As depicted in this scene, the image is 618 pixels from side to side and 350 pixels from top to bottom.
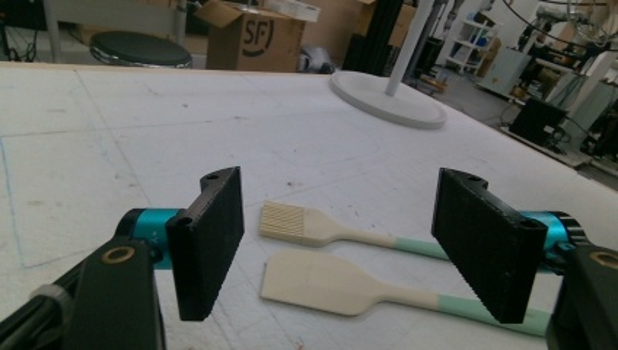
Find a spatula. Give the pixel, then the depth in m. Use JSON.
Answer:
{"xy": [343, 286], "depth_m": 0.188}

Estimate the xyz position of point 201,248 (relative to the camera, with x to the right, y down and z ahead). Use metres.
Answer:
(-0.024, 0.017, 0.072)

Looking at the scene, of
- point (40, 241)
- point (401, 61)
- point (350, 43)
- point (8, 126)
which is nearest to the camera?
point (40, 241)

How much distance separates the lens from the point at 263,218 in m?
0.21

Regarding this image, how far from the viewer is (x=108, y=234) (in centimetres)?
17.5

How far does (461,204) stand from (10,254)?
19.8cm

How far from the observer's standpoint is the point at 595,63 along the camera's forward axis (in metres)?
2.73

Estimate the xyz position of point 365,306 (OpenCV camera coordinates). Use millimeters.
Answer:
(32, 75, 179)

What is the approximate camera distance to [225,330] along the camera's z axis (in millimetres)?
148

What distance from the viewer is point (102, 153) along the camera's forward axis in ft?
0.75

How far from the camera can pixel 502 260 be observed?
7.2 centimetres

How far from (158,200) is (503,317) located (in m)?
0.20

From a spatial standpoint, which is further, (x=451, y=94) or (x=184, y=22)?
(x=451, y=94)

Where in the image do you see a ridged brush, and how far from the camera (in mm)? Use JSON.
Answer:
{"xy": [306, 223], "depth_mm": 215}

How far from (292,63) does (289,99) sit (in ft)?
5.87

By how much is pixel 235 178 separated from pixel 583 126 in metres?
3.69

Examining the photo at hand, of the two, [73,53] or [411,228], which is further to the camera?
[73,53]

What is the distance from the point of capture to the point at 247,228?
207 mm

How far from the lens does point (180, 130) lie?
0.936 ft
